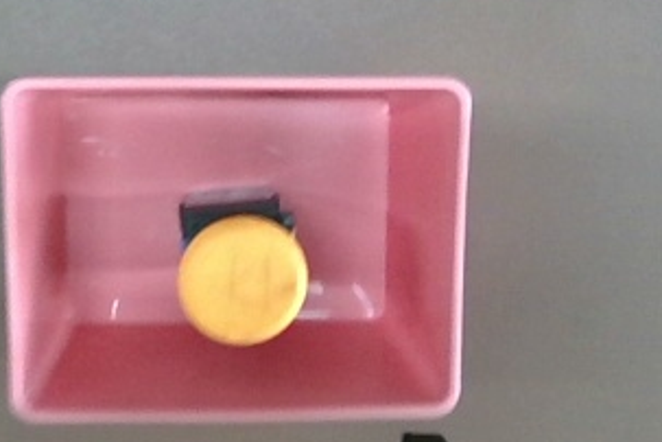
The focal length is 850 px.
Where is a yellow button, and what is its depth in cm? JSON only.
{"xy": [241, 283], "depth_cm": 25.7}
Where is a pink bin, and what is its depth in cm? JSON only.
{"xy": [363, 154], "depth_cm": 33.5}
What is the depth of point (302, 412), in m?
0.275
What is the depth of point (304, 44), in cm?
32.9
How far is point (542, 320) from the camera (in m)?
0.346
